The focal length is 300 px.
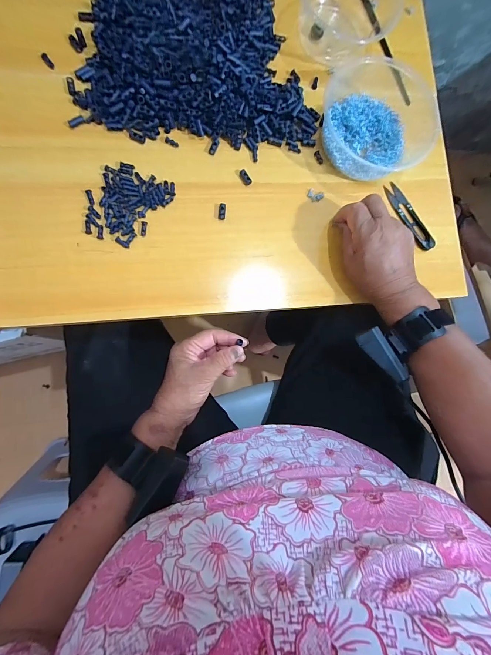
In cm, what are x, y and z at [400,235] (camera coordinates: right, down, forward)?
(16.8, -9.9, 31.9)

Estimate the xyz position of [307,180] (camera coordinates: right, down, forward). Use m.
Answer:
(0.081, -0.193, 0.389)

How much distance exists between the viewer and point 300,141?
388 millimetres

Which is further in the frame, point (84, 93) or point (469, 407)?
point (84, 93)

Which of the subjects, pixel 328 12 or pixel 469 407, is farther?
pixel 328 12

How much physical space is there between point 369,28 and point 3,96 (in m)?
0.476

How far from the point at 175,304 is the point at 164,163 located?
0.175m

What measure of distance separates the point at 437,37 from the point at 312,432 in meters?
0.919

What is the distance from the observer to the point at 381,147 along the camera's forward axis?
1.303 ft

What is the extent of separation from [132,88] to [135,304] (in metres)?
0.253

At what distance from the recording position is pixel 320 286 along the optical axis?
14.72 inches

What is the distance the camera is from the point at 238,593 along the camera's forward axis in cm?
16.8

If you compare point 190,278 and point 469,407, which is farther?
point 190,278

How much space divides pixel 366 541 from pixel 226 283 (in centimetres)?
28.1

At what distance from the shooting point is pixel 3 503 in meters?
0.509

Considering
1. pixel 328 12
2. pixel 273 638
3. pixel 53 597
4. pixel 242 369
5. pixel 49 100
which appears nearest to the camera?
pixel 273 638

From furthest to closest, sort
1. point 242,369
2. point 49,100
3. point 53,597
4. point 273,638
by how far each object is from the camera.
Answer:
point 242,369
point 49,100
point 53,597
point 273,638

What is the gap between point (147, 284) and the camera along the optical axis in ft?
1.141

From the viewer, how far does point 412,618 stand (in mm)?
151

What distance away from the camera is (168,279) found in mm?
353

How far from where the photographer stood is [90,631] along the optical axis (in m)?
0.168

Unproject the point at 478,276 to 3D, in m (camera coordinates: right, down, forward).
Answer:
(0.801, -0.174, 1.013)

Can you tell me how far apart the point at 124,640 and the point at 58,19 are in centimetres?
60.0
